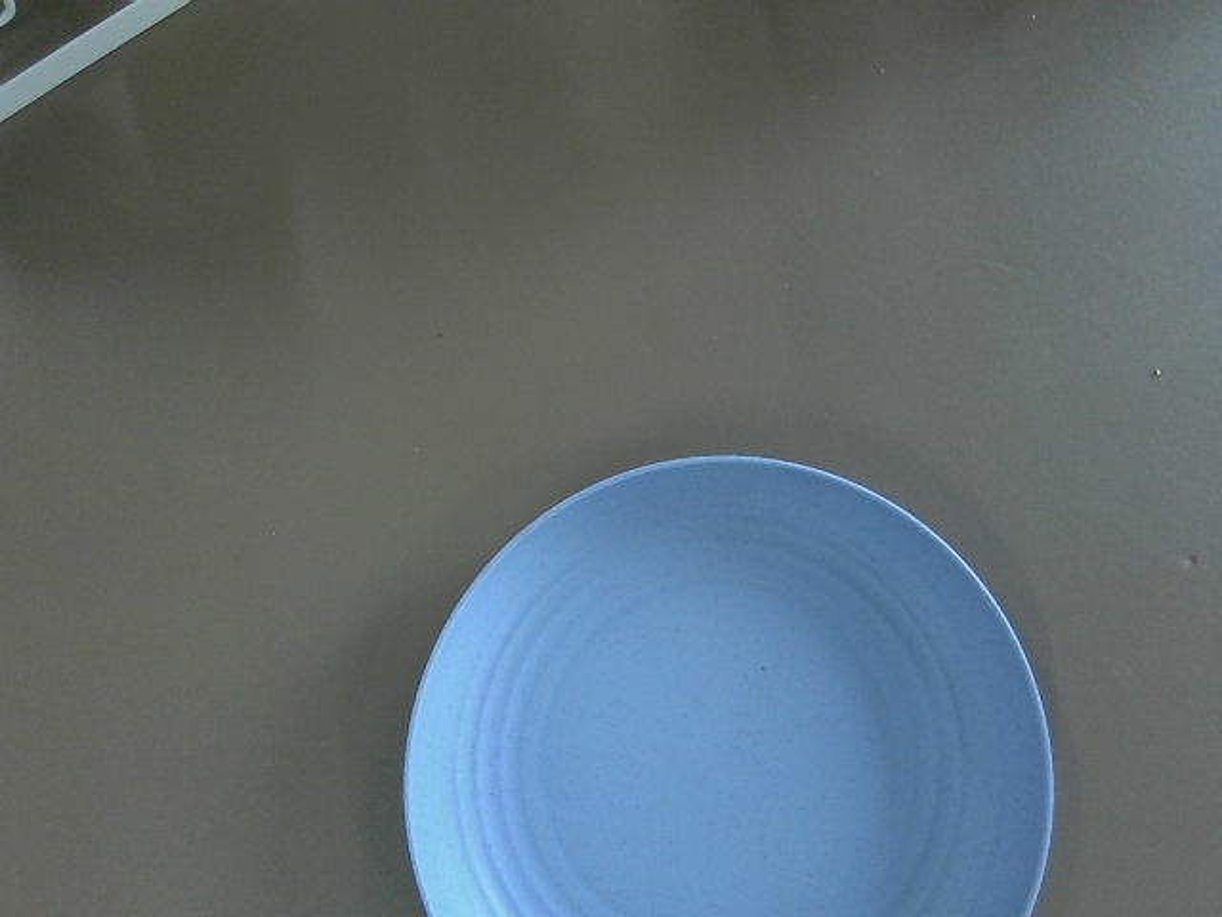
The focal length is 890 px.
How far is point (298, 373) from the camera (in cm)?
34.8
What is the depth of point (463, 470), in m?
0.345
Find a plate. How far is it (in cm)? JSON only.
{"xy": [728, 692], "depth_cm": 33.3}
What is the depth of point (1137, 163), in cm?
35.9
